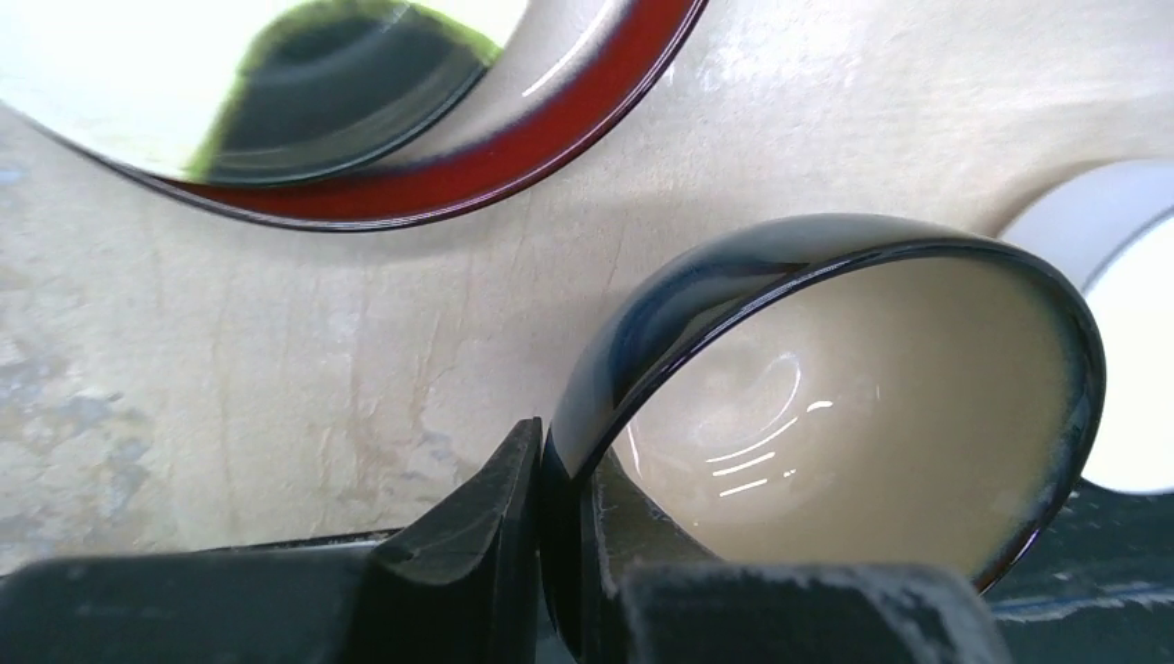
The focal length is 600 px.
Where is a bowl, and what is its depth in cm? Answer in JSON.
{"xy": [834, 394], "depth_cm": 15.2}
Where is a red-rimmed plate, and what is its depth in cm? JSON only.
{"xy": [482, 155], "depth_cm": 15.7}
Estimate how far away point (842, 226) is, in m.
0.111
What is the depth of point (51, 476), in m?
0.207
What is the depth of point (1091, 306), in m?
0.174
